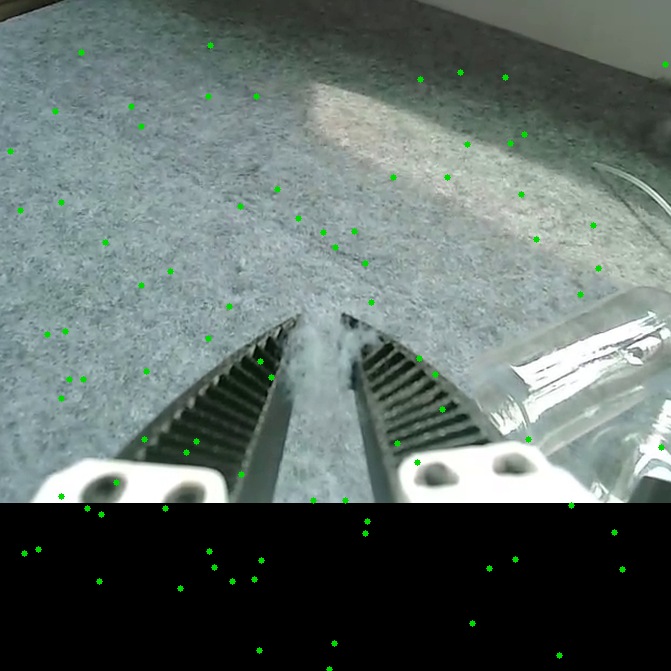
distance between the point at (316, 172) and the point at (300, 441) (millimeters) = 160
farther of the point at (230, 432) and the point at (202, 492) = point at (230, 432)
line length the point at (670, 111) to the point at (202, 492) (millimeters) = 415
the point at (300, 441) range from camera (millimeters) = 195
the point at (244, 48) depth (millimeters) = 380
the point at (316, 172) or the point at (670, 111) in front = point at (316, 172)
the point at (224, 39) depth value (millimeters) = 388
